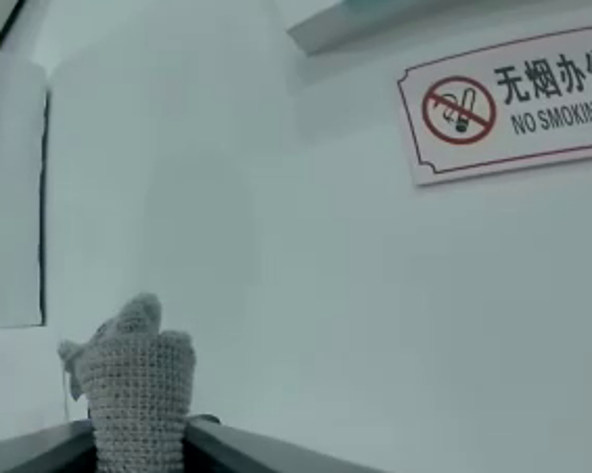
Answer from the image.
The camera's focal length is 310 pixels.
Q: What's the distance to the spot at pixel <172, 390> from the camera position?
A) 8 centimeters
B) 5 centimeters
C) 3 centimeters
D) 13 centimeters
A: A
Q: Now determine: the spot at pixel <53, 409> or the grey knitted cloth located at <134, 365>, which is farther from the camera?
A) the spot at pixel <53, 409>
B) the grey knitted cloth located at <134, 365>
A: A
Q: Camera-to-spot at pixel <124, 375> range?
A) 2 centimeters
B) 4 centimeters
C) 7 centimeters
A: C
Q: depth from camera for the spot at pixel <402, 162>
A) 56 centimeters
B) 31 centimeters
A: B
